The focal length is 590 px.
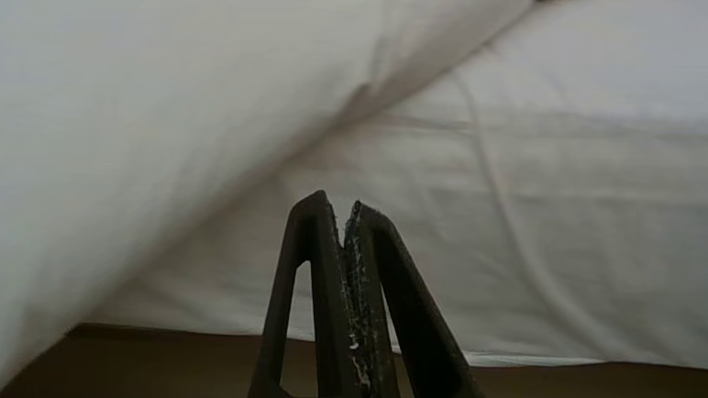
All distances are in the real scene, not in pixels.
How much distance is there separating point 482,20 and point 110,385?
0.620m

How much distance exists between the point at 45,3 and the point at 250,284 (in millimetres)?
253

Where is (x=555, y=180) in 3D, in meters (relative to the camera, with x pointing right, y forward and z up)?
(0.139, 0.427, 0.012)

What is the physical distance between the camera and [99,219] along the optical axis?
362mm

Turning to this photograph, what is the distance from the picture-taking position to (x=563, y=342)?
506 mm

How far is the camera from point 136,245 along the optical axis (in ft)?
1.236

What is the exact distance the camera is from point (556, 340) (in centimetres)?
50.5

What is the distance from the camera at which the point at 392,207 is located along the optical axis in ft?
1.443

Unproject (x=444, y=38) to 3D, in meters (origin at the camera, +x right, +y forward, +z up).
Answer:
(0.058, 0.403, 0.105)

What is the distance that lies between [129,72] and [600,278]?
0.370 meters

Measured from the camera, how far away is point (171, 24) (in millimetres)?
367

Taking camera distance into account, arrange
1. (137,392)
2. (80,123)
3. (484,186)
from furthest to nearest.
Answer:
(137,392)
(484,186)
(80,123)

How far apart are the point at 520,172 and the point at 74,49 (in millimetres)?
307

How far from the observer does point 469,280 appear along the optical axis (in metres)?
0.471

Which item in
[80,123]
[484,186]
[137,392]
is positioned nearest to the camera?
[80,123]

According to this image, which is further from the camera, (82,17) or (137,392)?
(137,392)

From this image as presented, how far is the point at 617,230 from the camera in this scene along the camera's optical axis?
443 millimetres

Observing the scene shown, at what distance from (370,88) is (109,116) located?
0.540 feet

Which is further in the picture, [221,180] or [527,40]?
[527,40]

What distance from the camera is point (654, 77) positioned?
43.1 cm

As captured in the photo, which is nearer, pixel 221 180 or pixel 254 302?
pixel 221 180

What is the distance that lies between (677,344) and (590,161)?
0.647 ft

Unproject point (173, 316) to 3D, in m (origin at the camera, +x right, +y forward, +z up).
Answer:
(-0.157, 0.493, -0.102)
